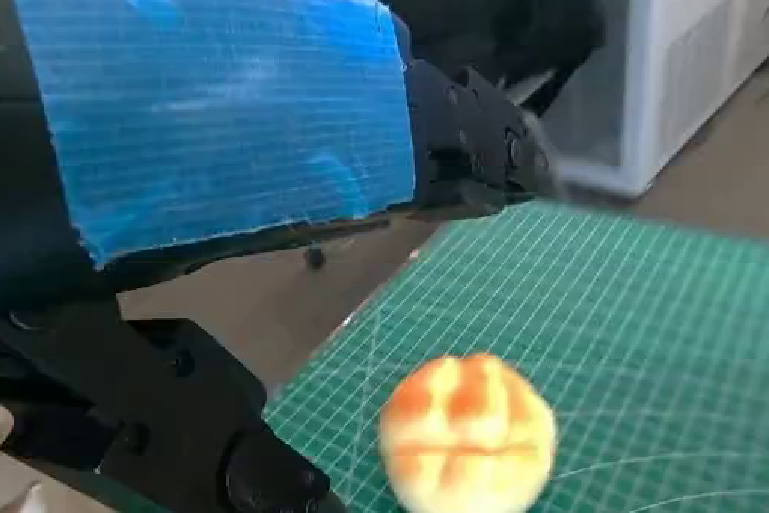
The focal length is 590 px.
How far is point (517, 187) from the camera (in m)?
0.121
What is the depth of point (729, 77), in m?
1.707
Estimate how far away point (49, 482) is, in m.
0.586
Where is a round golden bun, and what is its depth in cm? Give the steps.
Location: (468, 444)
Endpoints: (401, 380), (529, 509)
Size in the image = √((529 - 401)² + (509 - 380)²) = 182 px
Real size ≈ 7.6 cm
Distance = focal length · real size / size in the image = 590 · 7.6 / 182 = 24.6 cm
